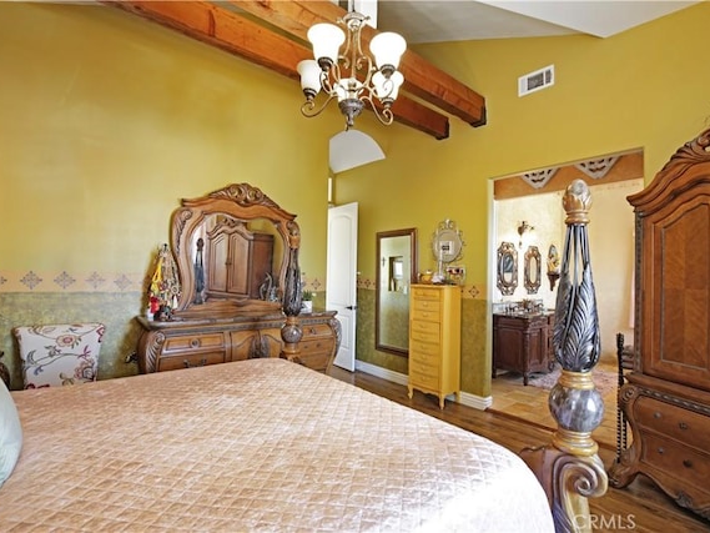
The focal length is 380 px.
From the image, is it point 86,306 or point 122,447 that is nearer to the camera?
point 122,447

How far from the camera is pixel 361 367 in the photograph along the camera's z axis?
5.22 m

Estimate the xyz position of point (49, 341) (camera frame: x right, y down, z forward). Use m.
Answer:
(-2.08, 0.51, 2.61)

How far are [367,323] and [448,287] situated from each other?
165 centimetres

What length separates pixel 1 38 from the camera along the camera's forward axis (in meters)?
2.63

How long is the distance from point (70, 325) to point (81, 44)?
6.99 ft

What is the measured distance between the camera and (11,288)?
2.65 meters

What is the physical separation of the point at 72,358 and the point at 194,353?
0.77 m

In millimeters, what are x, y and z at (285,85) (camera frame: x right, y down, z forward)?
(-730, -1901, 3956)

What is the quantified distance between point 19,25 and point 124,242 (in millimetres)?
1625

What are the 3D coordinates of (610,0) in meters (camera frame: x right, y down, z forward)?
(1.73, -1.80, 2.50)

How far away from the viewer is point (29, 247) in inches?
106

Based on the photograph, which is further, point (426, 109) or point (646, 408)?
point (426, 109)

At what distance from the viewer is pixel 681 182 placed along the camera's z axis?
6.81 ft

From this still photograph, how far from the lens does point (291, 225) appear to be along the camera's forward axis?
3.96 m

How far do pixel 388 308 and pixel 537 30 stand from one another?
3.31 metres

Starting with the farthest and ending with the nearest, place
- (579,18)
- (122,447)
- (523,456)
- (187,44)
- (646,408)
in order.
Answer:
1. (187,44)
2. (579,18)
3. (646,408)
4. (523,456)
5. (122,447)

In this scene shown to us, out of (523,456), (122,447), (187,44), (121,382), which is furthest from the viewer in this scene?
(187,44)

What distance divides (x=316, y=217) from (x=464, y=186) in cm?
165

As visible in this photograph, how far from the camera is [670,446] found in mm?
2109

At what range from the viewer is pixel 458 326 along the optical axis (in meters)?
3.94

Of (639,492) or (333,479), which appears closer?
(333,479)

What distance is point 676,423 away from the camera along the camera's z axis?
206 cm
